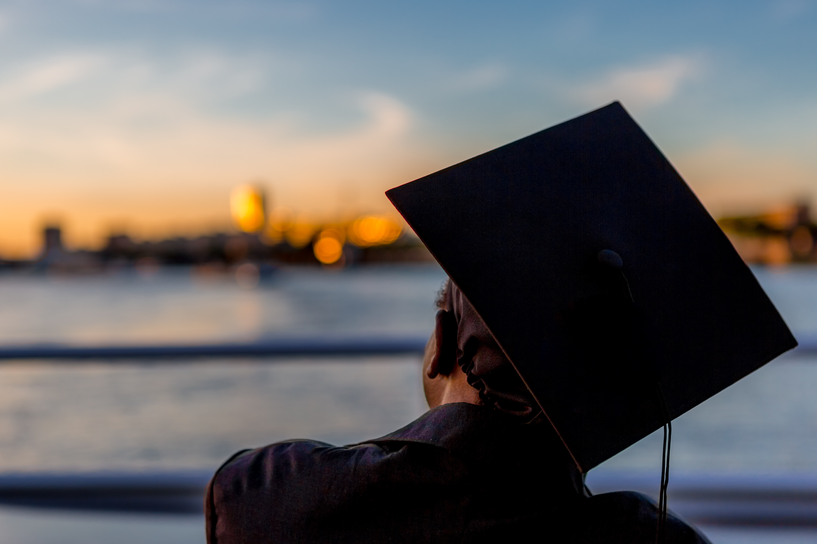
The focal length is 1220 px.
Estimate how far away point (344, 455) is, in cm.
87.4
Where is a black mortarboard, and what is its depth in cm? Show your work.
Pixel: (595, 278)
Edge pixels: (468, 160), (720, 389)
Size in the image = √((720 - 468)² + (389 - 160)²) = 341 px
Actual size ≈ 25.0 cm
Distance = focal length · actual size / size in the image = 1220 · 25.0 / 341 = 89.4 cm
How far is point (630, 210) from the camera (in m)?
0.91
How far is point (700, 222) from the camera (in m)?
0.92
